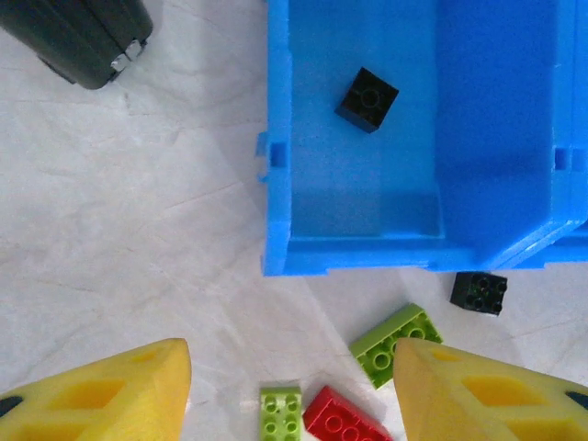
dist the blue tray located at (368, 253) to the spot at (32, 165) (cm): 24.0
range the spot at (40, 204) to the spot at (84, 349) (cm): 11.0
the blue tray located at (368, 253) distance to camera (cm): 22.8
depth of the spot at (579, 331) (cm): 31.2
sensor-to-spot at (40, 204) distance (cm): 25.4
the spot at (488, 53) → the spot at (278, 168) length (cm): 16.5
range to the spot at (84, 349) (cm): 26.3
